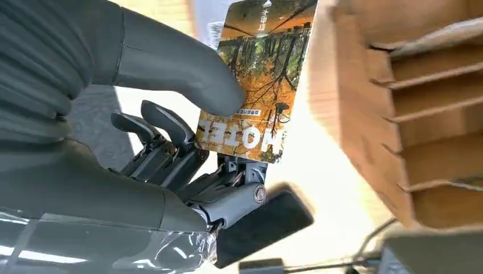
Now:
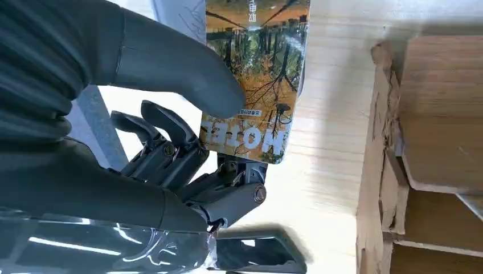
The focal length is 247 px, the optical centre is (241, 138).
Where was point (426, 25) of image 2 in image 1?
out of view
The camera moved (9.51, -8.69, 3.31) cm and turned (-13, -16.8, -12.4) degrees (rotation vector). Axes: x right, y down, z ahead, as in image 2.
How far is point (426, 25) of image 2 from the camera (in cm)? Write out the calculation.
In image 1: out of view, so can't triangulate
Depth by eye ≈ 11.9 cm
